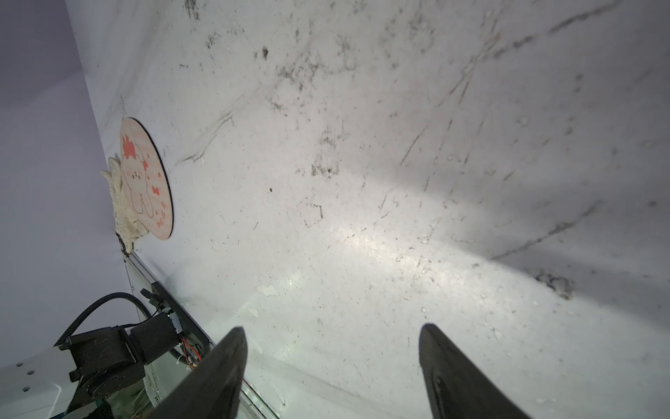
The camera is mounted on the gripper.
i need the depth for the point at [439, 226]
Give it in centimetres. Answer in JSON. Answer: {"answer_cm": 12.4}
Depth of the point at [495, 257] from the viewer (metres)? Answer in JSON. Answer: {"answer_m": 0.112}
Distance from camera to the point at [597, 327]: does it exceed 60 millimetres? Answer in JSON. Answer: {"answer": true}
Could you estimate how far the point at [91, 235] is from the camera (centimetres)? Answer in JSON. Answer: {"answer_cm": 54.5}
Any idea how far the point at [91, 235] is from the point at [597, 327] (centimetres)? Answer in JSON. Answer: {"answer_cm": 80.3}
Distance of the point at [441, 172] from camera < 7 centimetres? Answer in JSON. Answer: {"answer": false}
